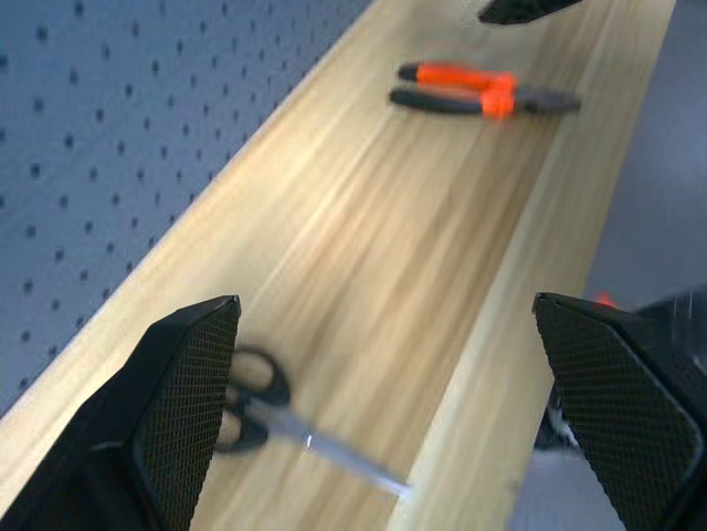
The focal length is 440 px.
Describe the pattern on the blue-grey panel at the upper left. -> rows of small dark holes
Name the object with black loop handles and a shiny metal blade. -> a pair of scissors
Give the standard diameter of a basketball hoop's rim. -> 18 inches (about 46 cm)
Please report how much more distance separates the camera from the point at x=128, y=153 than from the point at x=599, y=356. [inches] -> 7.6
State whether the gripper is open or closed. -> The gripper is open.
